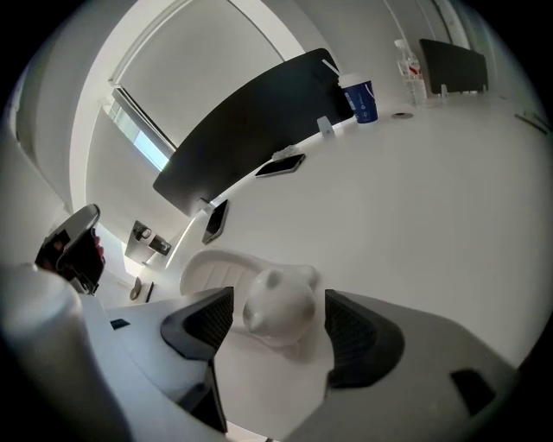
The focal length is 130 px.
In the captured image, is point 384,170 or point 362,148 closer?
point 384,170

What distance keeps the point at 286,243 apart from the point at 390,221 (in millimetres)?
138

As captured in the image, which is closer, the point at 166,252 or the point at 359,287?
the point at 359,287

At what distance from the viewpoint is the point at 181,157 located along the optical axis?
0.38 metres

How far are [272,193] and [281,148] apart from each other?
20.6cm

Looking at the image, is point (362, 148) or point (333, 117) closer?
point (362, 148)

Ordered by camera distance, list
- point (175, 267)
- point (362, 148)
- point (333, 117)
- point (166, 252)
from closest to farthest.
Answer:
1. point (362, 148)
2. point (333, 117)
3. point (175, 267)
4. point (166, 252)

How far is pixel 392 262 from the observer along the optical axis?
3.89 inches

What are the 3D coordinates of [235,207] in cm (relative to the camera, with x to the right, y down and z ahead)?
(-11.7, -4.4, 36.4)

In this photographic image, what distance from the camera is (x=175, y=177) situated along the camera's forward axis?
0.42 metres

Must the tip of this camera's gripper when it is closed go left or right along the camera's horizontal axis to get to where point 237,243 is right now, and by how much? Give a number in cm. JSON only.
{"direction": "left", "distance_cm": 7.2}

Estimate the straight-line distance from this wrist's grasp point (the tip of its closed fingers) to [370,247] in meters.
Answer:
0.11

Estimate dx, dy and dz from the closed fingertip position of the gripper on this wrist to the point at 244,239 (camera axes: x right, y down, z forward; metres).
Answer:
(-0.054, -0.020, 0.142)

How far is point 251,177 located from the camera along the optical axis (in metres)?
0.45

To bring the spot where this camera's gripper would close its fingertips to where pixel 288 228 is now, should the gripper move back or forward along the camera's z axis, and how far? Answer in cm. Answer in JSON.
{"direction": "forward", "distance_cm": 9.8}

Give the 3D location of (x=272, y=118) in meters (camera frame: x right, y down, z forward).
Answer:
(-0.010, -0.309, 0.326)

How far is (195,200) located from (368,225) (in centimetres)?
59.7

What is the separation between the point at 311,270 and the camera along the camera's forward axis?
136 millimetres

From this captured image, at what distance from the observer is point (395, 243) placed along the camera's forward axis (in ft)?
0.35

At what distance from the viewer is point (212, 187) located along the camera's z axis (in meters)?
0.47

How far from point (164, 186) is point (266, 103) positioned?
50.0 cm

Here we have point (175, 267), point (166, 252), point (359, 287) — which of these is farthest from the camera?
point (166, 252)

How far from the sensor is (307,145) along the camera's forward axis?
369 mm

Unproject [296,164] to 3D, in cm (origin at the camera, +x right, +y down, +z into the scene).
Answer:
(5.1, -14.6, 30.7)

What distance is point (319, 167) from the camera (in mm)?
261

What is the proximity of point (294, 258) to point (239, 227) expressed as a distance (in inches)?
6.42

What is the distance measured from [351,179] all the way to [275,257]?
172mm
